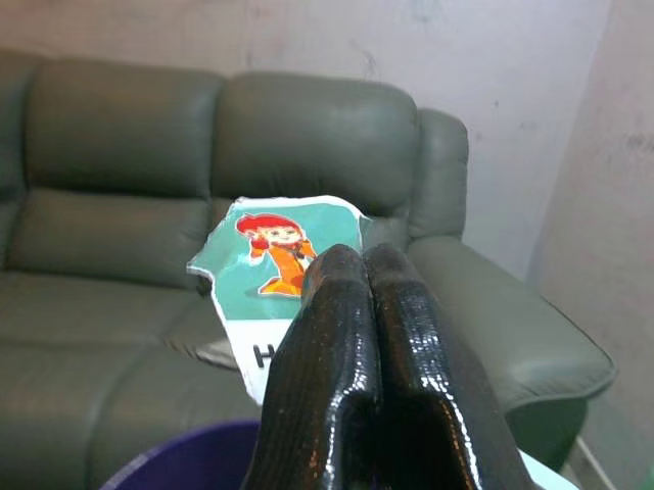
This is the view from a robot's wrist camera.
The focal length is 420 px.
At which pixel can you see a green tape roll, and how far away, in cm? The camera can't see the green tape roll from here.
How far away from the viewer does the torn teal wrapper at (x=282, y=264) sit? 14.0 cm.
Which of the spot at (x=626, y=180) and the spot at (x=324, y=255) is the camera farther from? The spot at (x=626, y=180).
